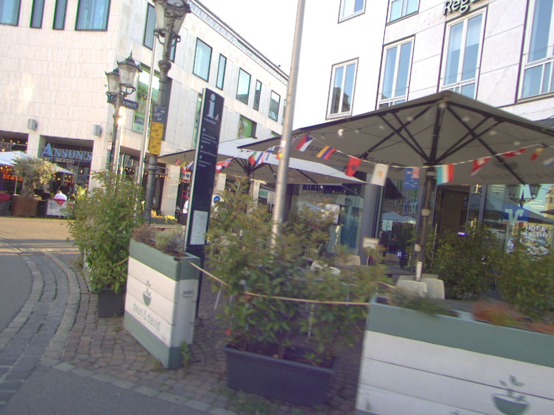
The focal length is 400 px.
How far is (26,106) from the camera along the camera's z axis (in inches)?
949

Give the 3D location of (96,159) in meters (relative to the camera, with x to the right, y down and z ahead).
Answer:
(-10.07, -2.59, 22.80)

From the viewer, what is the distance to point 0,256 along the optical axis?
8.42 metres

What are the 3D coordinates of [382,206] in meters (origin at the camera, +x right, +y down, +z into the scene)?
(3.52, -0.05, 13.28)

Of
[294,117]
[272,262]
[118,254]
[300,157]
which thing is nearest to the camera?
[272,262]

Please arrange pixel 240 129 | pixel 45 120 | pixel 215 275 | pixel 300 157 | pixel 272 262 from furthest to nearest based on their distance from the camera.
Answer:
pixel 240 129
pixel 45 120
pixel 215 275
pixel 300 157
pixel 272 262

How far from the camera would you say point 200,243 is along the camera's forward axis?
5.15m

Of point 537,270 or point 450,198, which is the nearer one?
point 537,270

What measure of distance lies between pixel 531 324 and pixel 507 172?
2584mm

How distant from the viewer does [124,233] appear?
195 inches

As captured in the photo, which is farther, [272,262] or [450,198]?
[450,198]

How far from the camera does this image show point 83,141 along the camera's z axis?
2421 cm

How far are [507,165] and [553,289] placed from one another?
221 cm

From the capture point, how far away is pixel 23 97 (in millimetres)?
24136

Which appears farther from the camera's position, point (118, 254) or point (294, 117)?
point (118, 254)

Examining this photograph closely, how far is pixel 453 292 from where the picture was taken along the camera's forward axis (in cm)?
650

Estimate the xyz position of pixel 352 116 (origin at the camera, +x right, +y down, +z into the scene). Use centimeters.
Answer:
(75, -87, 397)

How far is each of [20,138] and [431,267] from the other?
2843 cm

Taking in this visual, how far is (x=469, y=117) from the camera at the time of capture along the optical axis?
9.69 ft

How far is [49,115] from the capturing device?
23.8 metres

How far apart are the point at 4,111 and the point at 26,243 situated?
58.5ft

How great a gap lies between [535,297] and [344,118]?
134 inches

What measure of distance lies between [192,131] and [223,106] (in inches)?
963
